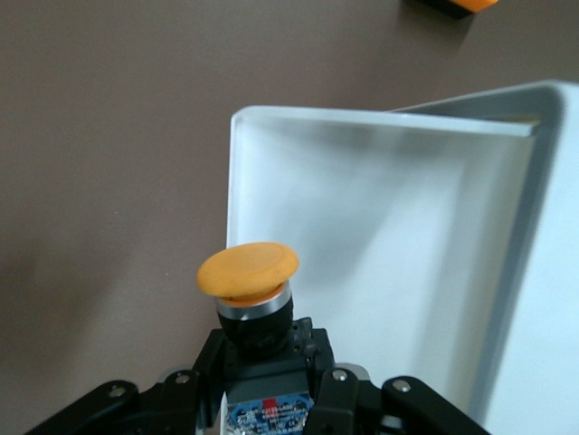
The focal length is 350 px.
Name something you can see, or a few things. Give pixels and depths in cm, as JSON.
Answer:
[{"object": "yellow button", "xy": [249, 272], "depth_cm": 13.7}]

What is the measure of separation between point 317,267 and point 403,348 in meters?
0.074

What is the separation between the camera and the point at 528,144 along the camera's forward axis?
0.483 feet

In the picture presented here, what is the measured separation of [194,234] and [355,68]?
26.9 cm

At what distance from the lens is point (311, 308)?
0.223 meters

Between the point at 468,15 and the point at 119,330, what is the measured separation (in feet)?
1.828

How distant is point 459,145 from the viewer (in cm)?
16.8

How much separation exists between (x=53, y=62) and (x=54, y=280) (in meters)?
0.249

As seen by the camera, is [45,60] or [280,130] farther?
[45,60]

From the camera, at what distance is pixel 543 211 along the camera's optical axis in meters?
0.141

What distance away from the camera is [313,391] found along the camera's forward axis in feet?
0.459

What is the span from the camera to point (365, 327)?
220mm

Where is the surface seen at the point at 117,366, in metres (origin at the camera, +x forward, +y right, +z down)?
(0.464, -0.234, 0.197)

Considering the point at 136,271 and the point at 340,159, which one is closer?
the point at 340,159

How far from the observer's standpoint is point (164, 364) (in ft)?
1.542

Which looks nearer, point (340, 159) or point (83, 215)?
point (340, 159)

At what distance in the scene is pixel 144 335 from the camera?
1.493 ft

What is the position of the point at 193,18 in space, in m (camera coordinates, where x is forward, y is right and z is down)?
(0.363, -0.103, -0.209)
